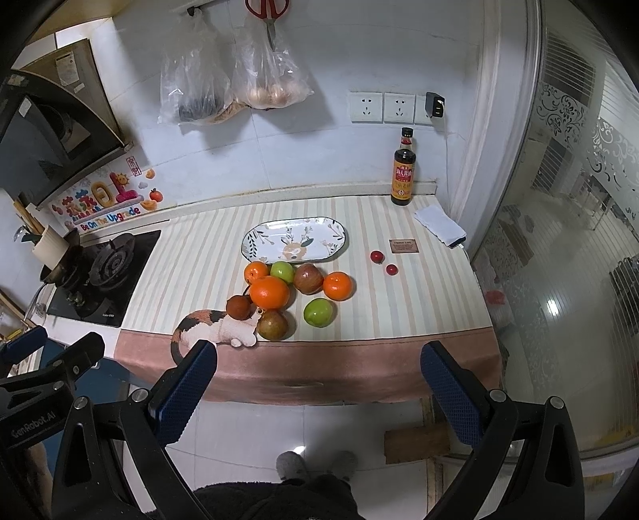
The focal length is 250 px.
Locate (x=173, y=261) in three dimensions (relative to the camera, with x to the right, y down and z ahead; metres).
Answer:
(-0.447, -0.034, 0.672)

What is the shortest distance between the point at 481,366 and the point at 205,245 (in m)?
0.797

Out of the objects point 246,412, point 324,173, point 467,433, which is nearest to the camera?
point 467,433

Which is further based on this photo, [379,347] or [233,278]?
[233,278]

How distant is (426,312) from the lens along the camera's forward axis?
49.7 cm

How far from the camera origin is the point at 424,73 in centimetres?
42.8

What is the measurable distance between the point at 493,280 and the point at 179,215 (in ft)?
3.594

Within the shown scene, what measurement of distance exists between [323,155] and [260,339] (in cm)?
52.1

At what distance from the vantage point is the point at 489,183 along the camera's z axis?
1.747 feet

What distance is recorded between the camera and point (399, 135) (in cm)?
59.5

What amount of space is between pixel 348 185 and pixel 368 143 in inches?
5.92

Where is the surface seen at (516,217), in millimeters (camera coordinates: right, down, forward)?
(527, -146, 486)

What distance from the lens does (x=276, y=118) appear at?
0.561 metres

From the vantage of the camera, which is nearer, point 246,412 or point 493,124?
point 493,124

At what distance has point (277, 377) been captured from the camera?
448 mm

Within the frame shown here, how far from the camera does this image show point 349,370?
44.4cm

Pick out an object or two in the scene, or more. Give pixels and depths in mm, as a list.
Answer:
- sauce bottle (403,172): 618 mm
- empty oval patterned plate (294,240): 654 mm
- small brown card (404,246): 613 mm
- folded white cloth (439,225): 628 mm

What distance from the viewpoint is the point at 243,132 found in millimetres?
588
